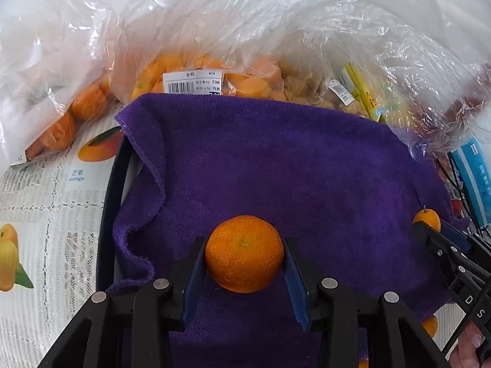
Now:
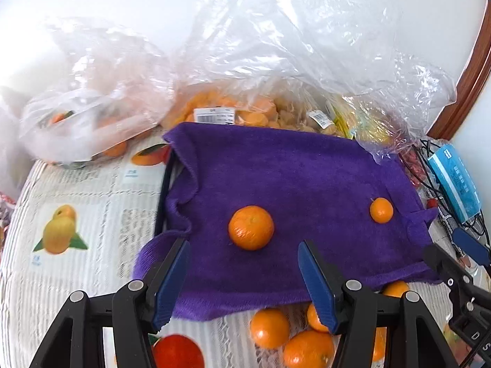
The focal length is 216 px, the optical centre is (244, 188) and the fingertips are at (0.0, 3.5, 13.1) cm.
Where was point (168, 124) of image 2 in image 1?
[125, 97]
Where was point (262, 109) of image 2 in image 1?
[264, 72]
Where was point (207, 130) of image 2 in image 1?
[181, 103]
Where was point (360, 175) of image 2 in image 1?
[386, 170]
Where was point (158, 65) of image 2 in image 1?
out of view
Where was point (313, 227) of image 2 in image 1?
[336, 252]
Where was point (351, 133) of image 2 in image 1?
[377, 113]
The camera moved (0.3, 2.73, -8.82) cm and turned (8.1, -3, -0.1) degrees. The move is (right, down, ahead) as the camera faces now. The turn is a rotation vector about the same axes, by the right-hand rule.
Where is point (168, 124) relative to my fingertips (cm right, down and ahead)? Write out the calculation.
Match in image 1: (125, 97)
Lens distortion: too large to triangulate
Depth by eye ≈ 27.1 cm
Right of the camera ≈ -10.3 cm
Down from the camera ≈ -8.6 cm
Offset = (right, down, depth) - fingertips = (-10.3, -8.6, 27.1) - (0.0, 3.5, 13.1) = (-10.3, -12.1, 14.0) cm
Between the fingers? no
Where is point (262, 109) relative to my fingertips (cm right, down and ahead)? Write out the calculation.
Match in image 1: (264, 72)
Lens distortion: large, but it mostly cancels out here
Corrected for the turn = (264, 72) rotated by (-8.1, 3, 0.1) degrees = (274, 108)
Parallax in x = 274 - 262 = 12 px
Pixels from centre = 274 - 244 = 30 px
Depth = (focal length × move right - pixels from centre × move ahead) / parallax = (216 × 0.3 - 30 × (-8.82)) / 12 = (64.8 - (-264.6)) / 12 = 329.4 / 12 = 27.4 cm
Right of the camera ≈ 2.4 cm
Down from the camera ≈ -10.6 cm
Offset = (right, down, depth) - fingertips = (2.4, -10.6, 27.4) - (0.0, 3.5, 13.1) = (2.4, -14.1, 14.3) cm
Between the fingers? no
